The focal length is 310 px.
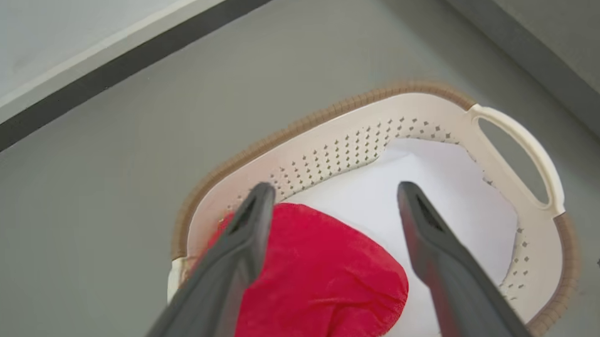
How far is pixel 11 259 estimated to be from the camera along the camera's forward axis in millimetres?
420

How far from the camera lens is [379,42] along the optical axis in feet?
1.626

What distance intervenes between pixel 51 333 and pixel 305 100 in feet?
1.452

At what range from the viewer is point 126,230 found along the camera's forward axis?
421 millimetres

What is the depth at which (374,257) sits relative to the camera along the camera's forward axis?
307mm

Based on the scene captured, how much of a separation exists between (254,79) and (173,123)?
13.9 cm

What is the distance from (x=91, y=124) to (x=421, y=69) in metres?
0.517

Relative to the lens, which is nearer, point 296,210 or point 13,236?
point 296,210

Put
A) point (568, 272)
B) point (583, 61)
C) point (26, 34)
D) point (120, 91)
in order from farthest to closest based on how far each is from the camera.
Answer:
point (120, 91) > point (26, 34) > point (583, 61) > point (568, 272)

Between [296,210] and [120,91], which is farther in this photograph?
[120,91]

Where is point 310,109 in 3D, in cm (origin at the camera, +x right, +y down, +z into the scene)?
(1.7, -8.8, 46.0)

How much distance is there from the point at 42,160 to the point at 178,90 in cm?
22.0

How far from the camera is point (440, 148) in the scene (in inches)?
12.33

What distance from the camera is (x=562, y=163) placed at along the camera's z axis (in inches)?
15.22

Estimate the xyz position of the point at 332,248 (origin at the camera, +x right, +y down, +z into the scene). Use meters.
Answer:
(0.034, 0.084, 0.317)

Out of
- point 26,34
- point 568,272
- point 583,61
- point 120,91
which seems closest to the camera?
point 568,272

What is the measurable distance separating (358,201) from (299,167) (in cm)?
8.9

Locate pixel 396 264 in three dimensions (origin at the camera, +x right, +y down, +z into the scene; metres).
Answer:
(0.099, 0.098, 0.306)

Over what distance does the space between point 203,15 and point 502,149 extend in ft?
1.635

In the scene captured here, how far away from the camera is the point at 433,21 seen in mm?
500

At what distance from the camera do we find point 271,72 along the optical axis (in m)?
0.493

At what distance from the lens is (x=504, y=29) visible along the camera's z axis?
1.177 ft
